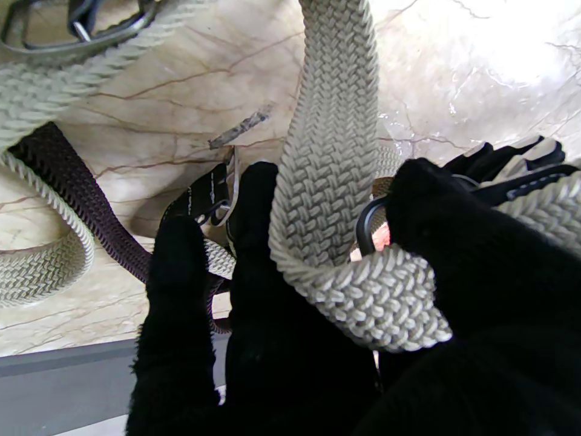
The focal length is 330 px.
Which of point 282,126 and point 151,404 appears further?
point 282,126

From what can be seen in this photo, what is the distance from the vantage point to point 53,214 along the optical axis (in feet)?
0.709

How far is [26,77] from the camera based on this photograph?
11.5 cm

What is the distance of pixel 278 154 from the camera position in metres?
0.240

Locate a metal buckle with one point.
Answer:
[81,30]

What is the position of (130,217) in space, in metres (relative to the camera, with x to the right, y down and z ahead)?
(-0.110, 0.000, 0.242)

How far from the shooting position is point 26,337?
1.094 feet

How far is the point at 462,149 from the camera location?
1.089 feet

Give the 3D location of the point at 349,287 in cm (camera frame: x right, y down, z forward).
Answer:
(1.4, 1.7, 7.9)

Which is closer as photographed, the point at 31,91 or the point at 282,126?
the point at 31,91

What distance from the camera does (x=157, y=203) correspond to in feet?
0.786

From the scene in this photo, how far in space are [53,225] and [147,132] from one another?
0.313 feet

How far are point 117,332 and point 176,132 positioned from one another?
1.000ft

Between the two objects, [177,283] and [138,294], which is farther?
[138,294]

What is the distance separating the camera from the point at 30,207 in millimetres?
205

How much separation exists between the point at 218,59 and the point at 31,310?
0.893 ft

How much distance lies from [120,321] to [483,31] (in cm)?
43.1

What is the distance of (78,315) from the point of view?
333mm
